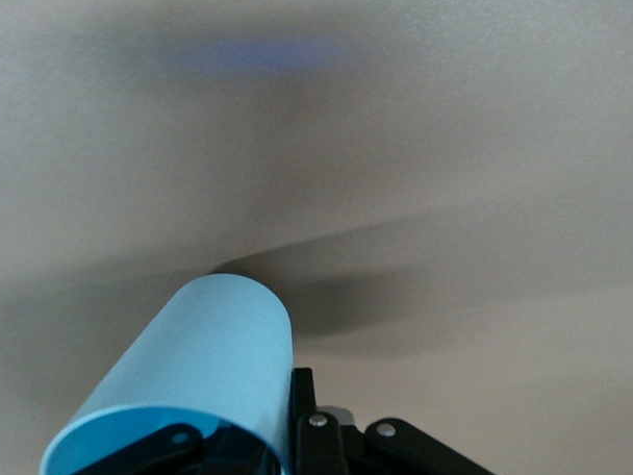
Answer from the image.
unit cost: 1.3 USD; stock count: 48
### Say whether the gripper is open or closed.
The gripper looks partly open, with one black finger inside the blue object and the other parts outside it.

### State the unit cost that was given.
The unit cost is 1.3 USD.

### Which of point [371, 81] and point [461, 290] is at the front, depth-wise?
point [371, 81]

### Along the viewing direction, how far away is point [195, 44]?
14.0 cm

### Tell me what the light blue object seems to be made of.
Probably plastic

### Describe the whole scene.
A light blue, hollow, cup-like object is at the bottom of the view, with black gripper parts inside and beside it. Behind it is a plain greyish-beige surface with soft shadows and a faint blue patch near the top.

### Range to the cup at [201, 365]?
12.5 cm

### Depth estimate for point [77, 195], please.
17.1 cm

